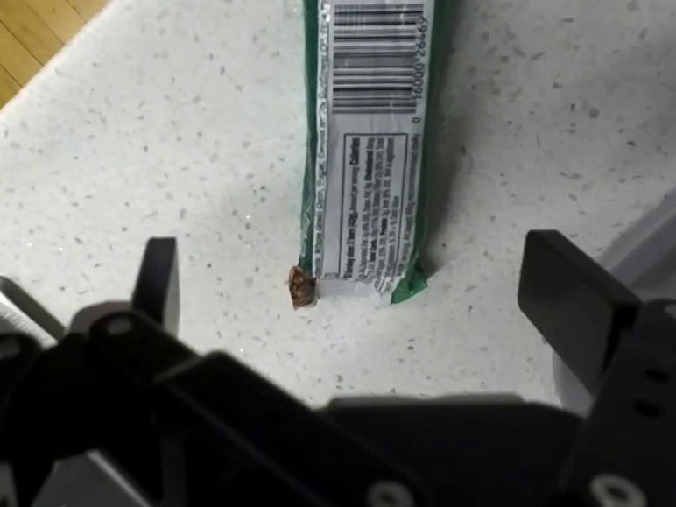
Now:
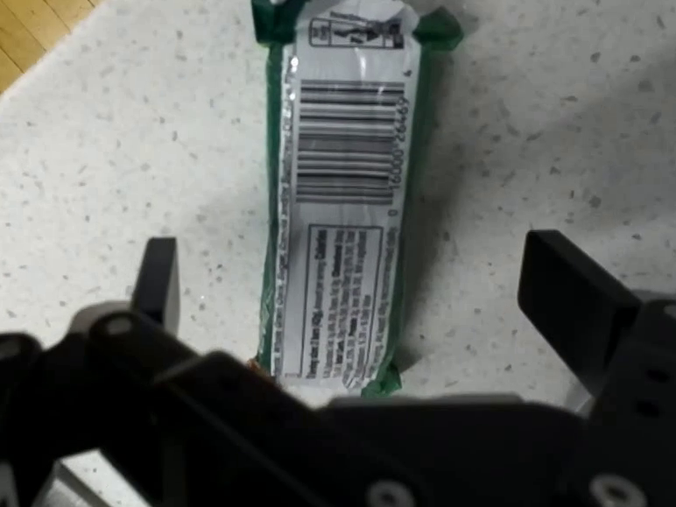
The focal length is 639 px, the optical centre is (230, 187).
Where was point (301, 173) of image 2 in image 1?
[336, 88]
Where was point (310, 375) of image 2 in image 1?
[347, 274]
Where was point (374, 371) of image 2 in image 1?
[403, 269]
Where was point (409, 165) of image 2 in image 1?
[429, 78]
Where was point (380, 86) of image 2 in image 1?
[402, 7]
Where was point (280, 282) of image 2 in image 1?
[320, 188]
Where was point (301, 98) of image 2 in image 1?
[335, 21]
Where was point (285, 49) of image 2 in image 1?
out of view
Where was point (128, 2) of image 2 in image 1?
out of view
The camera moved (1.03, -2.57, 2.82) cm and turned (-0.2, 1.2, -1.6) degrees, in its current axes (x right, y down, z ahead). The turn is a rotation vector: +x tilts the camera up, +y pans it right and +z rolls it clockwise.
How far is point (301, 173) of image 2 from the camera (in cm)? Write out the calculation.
In image 1: (336, 88)
Lens distortion: small
Without the rotation = (336, 88) rotated by (0.2, -1.2, 1.6) degrees = (325, 89)
Parallax in y = 89 - 173 = -84 px
Pixels from centre = 89 - 187 = -98 px
Depth = (focal length * move down - pixels from centre * move ahead) / parallax = (639 * (-2.57) - (-98) * 2.82) / (-84) = (-1642.23 - (-276.36)) / (-84) = -1365.87 / (-84) = 16.3 cm
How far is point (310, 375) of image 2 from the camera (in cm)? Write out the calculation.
In image 1: (347, 274)
Lens distortion: small
Without the rotation = (347, 274) rotated by (0.2, -1.2, 1.6) degrees = (331, 274)
Parallax in y = 274 - 375 = -101 px
Pixels from centre = 274 - 187 = 87 px
Depth = (focal length * move down - pixels from centre * move ahead) / parallax = (639 * (-2.57) - 87 * 2.82) / (-101) = (-1642.23 - 245.34) / (-101) = -1887.57 / (-101) = 18.7 cm
